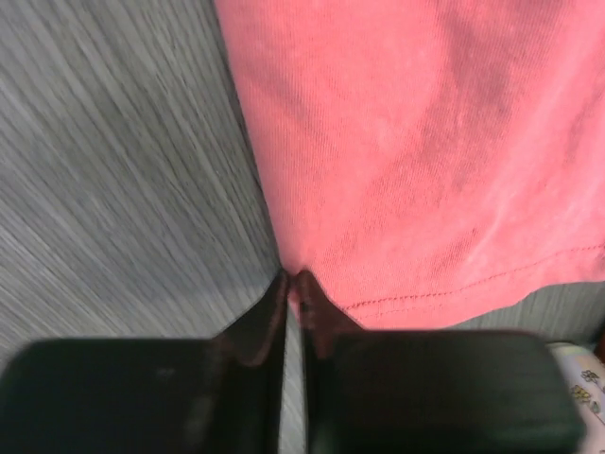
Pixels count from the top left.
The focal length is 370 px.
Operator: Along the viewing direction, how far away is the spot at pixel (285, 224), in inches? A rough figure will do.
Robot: That's 5in.
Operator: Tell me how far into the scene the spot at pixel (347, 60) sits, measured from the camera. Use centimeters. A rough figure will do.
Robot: The camera is 10cm from the spot at pixel (347, 60).
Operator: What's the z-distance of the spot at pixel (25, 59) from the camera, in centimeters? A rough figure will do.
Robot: The depth is 9cm.
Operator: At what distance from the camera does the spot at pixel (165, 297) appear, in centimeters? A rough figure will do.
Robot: The camera is 15cm from the spot at pixel (165, 297).
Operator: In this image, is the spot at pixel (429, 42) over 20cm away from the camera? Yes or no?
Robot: no
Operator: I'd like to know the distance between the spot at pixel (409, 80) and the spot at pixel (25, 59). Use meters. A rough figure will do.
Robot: Somewhere around 0.10m.
